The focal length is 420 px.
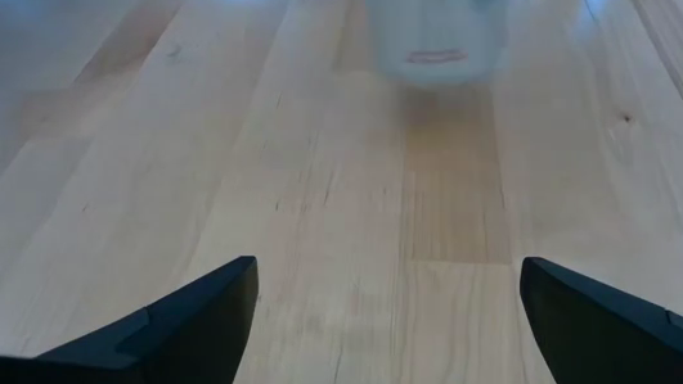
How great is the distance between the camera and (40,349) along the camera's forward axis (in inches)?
6.80

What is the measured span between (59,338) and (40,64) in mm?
236

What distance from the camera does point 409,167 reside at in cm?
20.6

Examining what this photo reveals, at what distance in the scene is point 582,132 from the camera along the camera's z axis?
20.5cm

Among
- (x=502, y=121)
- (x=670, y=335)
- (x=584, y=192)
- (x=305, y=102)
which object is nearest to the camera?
(x=670, y=335)

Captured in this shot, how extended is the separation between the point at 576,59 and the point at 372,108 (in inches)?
4.81

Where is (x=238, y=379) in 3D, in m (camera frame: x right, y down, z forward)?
(-0.039, 0.070, 0.155)

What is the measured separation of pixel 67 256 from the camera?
201mm

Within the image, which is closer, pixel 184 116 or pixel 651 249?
pixel 651 249

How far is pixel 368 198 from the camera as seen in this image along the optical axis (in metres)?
0.197

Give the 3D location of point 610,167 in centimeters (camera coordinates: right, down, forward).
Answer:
(12.4, -1.1, 19.0)

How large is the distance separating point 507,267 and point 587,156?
0.075m

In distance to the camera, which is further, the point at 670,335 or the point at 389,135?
the point at 389,135

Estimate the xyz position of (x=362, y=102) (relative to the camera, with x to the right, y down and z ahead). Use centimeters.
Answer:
(1.2, -5.2, 24.0)

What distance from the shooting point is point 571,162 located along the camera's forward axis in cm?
19.5

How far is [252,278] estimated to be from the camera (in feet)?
0.337

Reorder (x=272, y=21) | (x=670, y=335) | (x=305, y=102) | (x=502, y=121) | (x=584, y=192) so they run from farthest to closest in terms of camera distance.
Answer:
1. (x=272, y=21)
2. (x=305, y=102)
3. (x=502, y=121)
4. (x=584, y=192)
5. (x=670, y=335)

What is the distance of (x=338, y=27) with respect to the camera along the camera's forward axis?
0.953 feet

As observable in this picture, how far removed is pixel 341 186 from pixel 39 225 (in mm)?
158

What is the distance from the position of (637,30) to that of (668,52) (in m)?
0.024

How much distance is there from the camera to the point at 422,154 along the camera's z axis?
21.0 cm

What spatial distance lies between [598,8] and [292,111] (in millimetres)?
208

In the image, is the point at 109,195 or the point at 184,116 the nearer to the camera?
the point at 109,195
